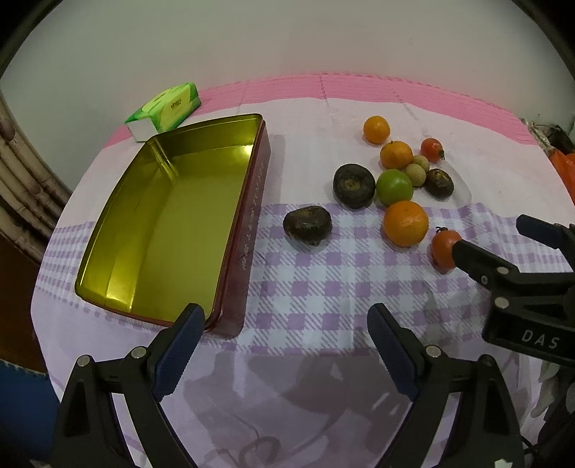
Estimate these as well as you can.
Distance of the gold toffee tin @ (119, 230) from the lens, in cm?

The camera is 21.3 cm from the gold toffee tin @ (119, 230).

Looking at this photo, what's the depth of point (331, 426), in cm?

Roughly 12.0 cm.

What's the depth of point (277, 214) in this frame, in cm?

Roughly 21.4 cm from the viewpoint.

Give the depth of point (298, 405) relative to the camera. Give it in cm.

Point (298, 405) sits about 13.2 cm away.

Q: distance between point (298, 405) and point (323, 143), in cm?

My estimate is 28.4 cm.

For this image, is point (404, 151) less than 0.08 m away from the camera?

No.

